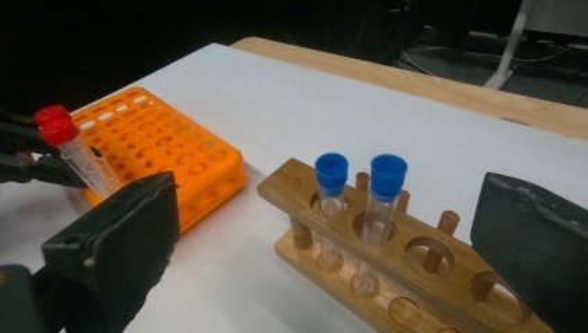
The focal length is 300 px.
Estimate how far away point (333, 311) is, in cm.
21.4
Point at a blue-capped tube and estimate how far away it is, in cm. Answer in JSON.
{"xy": [332, 164], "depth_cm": 15.0}
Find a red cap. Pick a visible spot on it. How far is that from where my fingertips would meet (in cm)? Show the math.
Where the fingertips would meet: pixel (317, 183), depth ≈ 11.2 cm
Red cap: pixel (60, 131), depth ≈ 21.0 cm
Ahead = object depth - fingertip depth = 21.0 - 11.2 = 9.8 cm
Right of the fingertips ≈ -17.2 cm
Down from the fingertips ≈ -3.1 cm
Straight-line distance = √(ahead² + right² + down²) = √(9.8² + (-17.2)² + (-3.1)²) = 20.0 cm
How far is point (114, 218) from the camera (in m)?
0.061
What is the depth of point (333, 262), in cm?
22.1
